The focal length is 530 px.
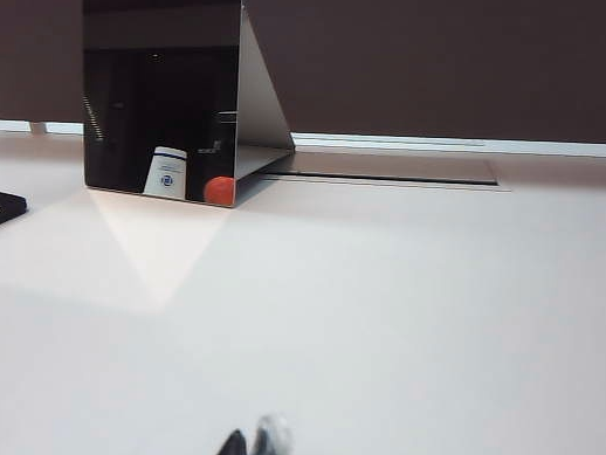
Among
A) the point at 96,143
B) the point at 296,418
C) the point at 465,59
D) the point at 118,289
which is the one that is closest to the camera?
the point at 296,418

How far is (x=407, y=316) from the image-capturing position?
1.348ft

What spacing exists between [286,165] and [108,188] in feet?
0.751

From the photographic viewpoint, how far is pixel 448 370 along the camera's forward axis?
355 millimetres

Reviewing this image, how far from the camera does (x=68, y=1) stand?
74.9cm

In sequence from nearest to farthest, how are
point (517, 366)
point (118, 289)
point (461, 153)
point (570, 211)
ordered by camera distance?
point (517, 366) → point (118, 289) → point (570, 211) → point (461, 153)

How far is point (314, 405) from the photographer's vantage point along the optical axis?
0.326 metres

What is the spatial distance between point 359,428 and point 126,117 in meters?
0.458

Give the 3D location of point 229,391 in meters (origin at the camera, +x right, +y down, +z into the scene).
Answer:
(-0.046, 0.104, 0.337)

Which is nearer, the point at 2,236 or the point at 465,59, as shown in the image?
the point at 2,236

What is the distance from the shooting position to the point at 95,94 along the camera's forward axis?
2.044 feet

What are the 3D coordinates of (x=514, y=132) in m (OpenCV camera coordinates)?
(0.299, -0.134, 0.757)

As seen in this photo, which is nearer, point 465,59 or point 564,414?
point 564,414

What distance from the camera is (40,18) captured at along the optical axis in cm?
76.4

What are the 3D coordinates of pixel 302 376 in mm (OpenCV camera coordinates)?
(0, 98, 350)

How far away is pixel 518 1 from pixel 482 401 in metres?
0.549

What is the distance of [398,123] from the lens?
30.38 inches

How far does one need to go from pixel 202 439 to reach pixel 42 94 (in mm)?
697

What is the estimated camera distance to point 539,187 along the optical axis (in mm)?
655

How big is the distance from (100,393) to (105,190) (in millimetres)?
358

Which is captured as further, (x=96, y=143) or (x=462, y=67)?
(x=462, y=67)

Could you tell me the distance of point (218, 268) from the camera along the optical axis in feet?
1.558

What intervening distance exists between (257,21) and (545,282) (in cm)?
50.5
